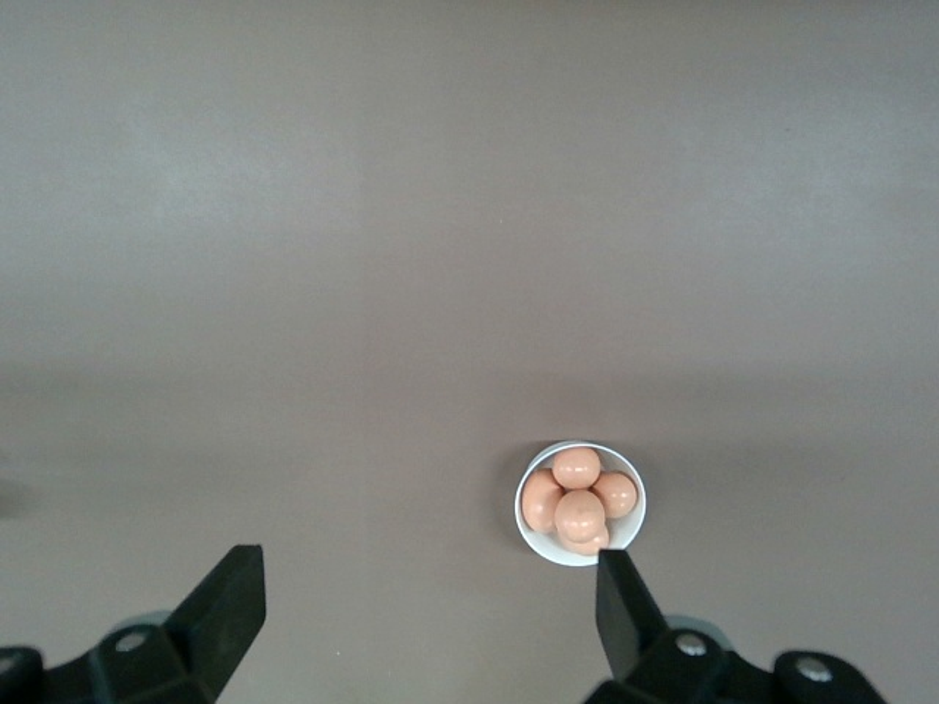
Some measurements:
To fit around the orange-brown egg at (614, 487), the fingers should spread 33 mm.
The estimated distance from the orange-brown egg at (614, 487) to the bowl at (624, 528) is 43 mm.
